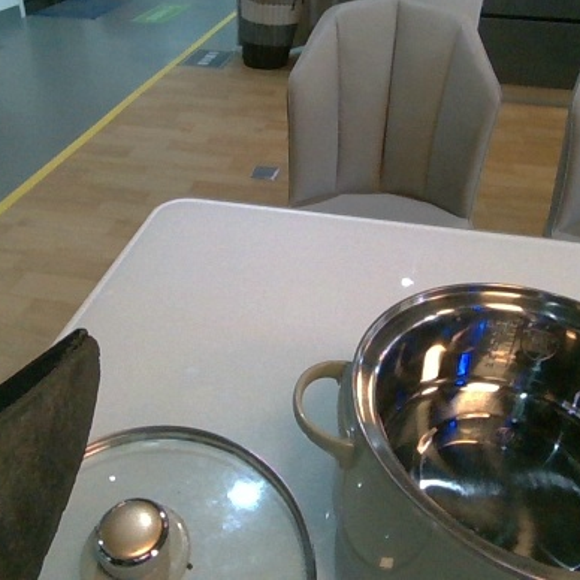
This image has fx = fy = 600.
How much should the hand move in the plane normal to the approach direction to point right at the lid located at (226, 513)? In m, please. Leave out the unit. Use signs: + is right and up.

(-0.055, -0.343)

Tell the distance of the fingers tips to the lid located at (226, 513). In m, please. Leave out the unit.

0.404

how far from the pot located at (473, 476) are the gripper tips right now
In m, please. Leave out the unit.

0.400

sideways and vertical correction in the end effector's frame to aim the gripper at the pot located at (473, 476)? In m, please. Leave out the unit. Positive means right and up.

(0.130, -0.312)

